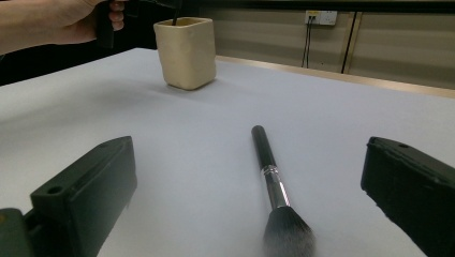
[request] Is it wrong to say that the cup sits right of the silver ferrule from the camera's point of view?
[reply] yes
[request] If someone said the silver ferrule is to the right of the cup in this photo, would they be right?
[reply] yes
